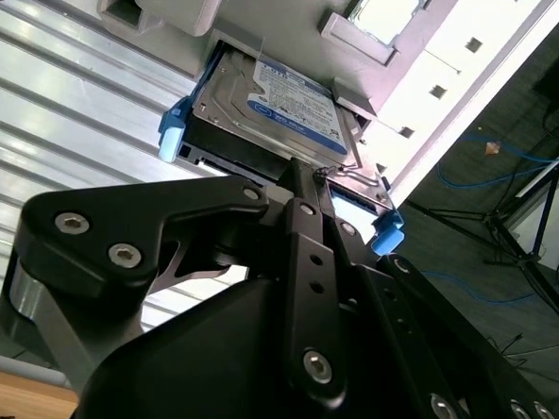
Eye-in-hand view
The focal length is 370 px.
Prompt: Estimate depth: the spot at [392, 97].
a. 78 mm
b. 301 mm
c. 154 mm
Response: b. 301 mm

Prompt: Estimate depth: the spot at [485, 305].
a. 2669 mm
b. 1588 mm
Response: b. 1588 mm

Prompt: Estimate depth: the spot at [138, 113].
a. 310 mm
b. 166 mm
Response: a. 310 mm

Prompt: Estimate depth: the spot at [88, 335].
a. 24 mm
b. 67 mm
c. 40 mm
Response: b. 67 mm

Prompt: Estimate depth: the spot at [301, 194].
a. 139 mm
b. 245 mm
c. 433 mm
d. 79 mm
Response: a. 139 mm

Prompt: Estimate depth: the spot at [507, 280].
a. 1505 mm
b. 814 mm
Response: a. 1505 mm

